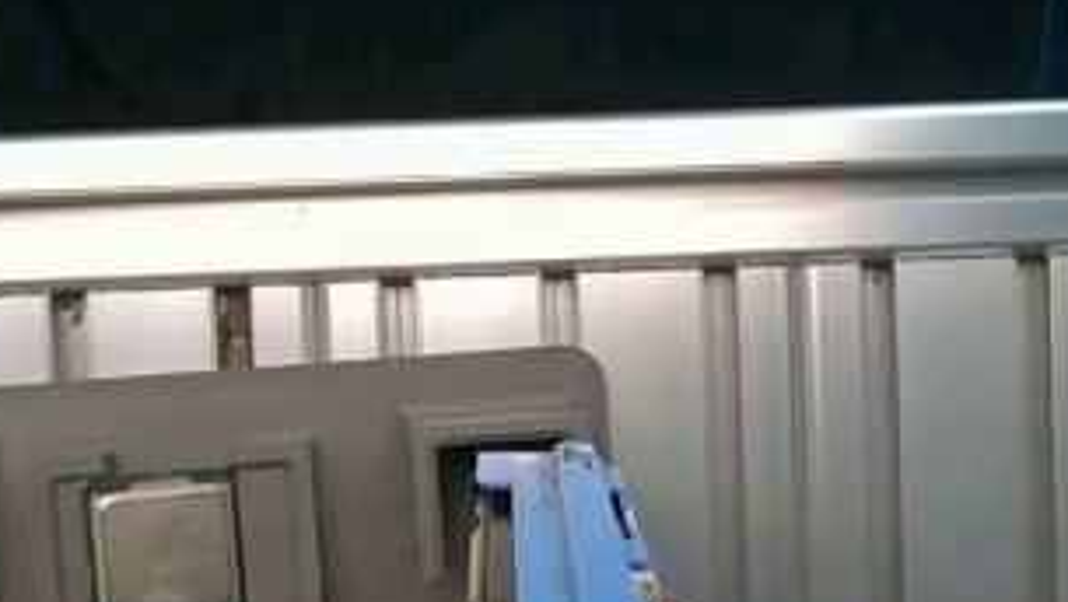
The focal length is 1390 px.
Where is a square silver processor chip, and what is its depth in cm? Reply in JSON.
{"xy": [162, 537], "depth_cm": 32.7}
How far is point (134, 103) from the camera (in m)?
1.165
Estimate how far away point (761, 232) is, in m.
0.347
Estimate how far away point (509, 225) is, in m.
0.343
